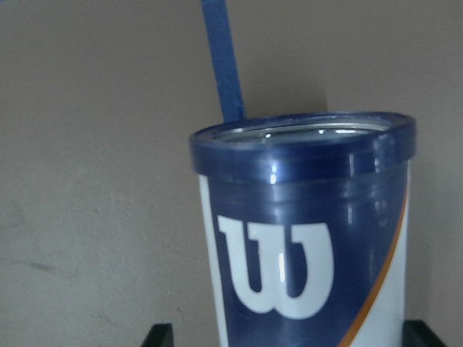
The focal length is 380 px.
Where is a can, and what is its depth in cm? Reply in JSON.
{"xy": [305, 193], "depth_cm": 10.5}
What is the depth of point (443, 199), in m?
0.183
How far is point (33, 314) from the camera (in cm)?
19.5
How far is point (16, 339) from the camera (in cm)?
19.9
